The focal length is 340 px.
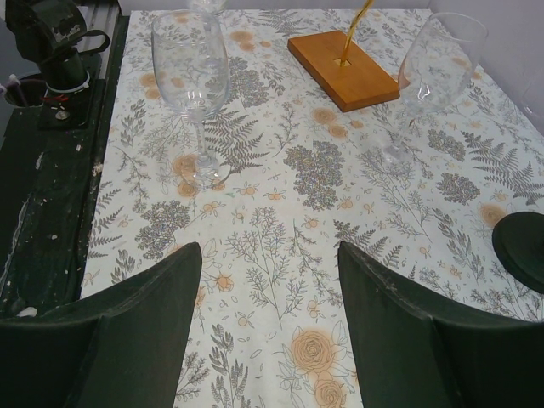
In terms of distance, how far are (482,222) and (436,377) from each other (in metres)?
0.46

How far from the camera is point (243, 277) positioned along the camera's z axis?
0.38 metres

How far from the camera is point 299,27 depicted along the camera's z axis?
71.7 centimetres

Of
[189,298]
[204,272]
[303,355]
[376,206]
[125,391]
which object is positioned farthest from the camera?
[376,206]

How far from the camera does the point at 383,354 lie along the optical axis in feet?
0.29

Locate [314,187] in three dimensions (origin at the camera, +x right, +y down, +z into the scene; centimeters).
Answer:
(5.7, -2.8, 45.9)

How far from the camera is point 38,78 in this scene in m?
0.56

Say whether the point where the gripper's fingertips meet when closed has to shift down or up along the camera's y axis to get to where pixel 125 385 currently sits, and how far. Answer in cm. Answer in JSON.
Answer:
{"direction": "down", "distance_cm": 2.1}

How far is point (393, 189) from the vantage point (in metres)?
0.47

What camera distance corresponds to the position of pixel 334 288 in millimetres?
376

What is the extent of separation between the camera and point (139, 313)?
8.2cm

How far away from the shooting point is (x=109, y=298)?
0.276 feet

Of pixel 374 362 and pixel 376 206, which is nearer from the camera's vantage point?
pixel 374 362

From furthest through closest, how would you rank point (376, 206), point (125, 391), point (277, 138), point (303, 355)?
point (277, 138) → point (376, 206) → point (303, 355) → point (125, 391)

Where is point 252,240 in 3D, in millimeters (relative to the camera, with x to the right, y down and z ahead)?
(-24, 40, 405)

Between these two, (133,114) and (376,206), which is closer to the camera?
(376,206)

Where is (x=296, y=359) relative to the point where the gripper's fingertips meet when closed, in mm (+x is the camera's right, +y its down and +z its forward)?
(25, 132, 181)

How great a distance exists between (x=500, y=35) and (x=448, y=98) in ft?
1.32

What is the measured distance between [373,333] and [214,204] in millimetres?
352

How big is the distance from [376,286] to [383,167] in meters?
0.42

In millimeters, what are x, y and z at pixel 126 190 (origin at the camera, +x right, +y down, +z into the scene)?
(-191, -22, 436)

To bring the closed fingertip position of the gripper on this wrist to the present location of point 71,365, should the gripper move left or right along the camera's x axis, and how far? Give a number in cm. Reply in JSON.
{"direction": "left", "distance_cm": 3.2}

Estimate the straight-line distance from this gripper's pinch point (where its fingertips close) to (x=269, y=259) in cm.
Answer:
24.6

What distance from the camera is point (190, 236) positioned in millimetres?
403

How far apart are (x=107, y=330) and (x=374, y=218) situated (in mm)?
406

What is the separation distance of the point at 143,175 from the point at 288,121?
0.781 ft
